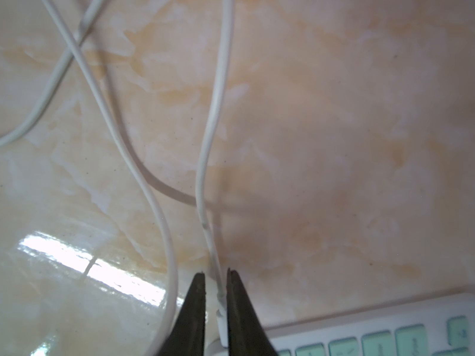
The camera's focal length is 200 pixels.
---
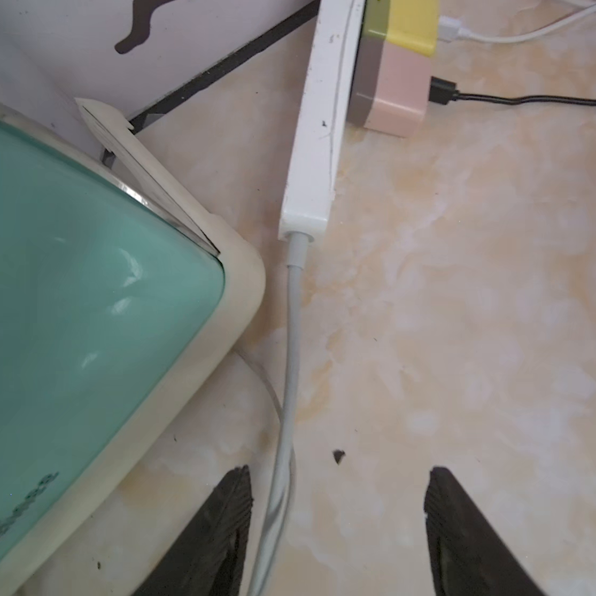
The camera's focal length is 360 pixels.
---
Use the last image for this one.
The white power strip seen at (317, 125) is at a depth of 18.8 centimetres.
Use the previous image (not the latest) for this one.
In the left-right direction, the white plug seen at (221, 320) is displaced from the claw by 0.3 centimetres to the right.
